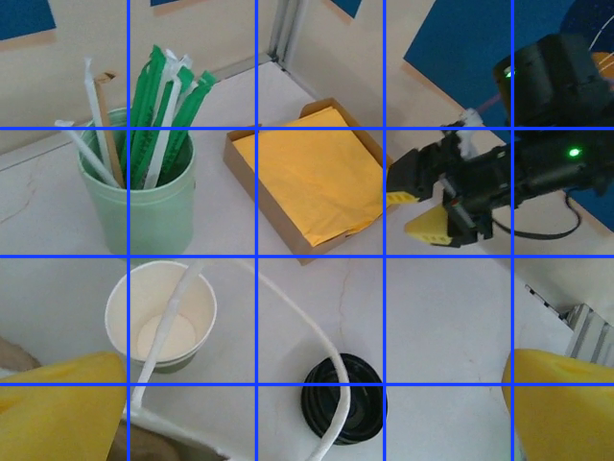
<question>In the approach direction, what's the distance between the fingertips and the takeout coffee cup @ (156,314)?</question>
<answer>approximately 0.255 metres</answer>
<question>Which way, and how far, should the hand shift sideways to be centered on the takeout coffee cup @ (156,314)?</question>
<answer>0.166 metres to the left</answer>
